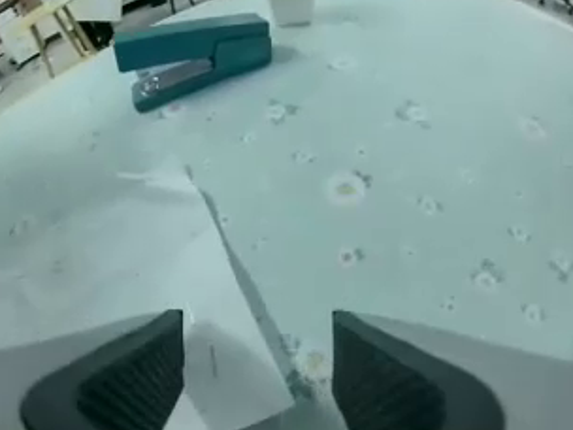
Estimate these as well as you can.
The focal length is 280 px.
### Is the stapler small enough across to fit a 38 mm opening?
nope

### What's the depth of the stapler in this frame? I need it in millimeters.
216 mm

